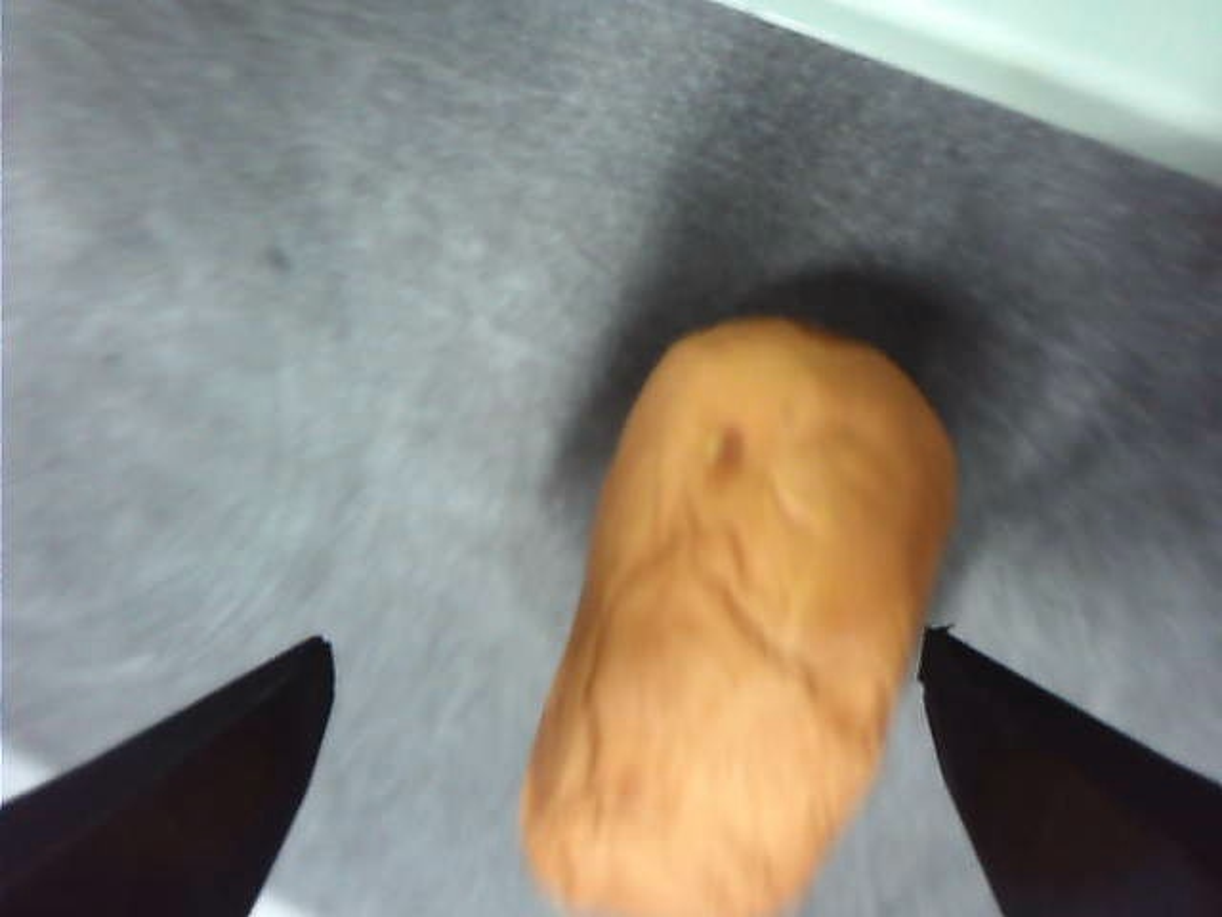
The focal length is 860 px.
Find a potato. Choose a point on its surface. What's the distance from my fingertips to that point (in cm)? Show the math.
Where the fingertips would meet: at (633, 662), depth ~ 12.3 cm
Potato: at (755, 612), depth ~ 10.6 cm
Ahead = object depth - fingertip depth = 10.6 - 12.3 = -1.7 cm
Right of the fingertips ~ 1.5 cm
Down from the fingertips ~ -1.0 cm
Distance = sqrt(ahead**2 + right**2 + down**2) = sqrt((-1.7)**2 + 1.5**2 + (-1.0)**2) = 2.5 cm
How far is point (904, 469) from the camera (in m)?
0.11
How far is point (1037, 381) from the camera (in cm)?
13.6
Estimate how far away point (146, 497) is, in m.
0.19
